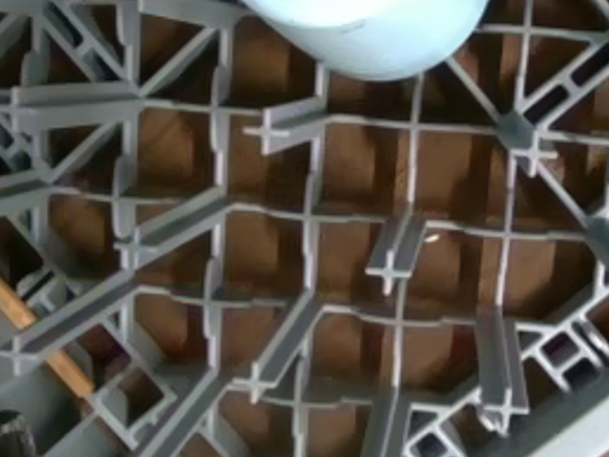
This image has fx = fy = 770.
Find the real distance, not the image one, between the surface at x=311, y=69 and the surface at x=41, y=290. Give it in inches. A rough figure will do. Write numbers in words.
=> Six inches.
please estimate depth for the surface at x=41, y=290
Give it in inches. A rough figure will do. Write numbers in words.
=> Thirteen inches.
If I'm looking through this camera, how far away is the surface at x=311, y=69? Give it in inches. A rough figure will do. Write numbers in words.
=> Twelve inches.
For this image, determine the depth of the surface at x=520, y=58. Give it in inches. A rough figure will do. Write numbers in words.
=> Eleven inches.
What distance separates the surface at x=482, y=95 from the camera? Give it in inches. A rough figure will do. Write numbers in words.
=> Eleven inches.
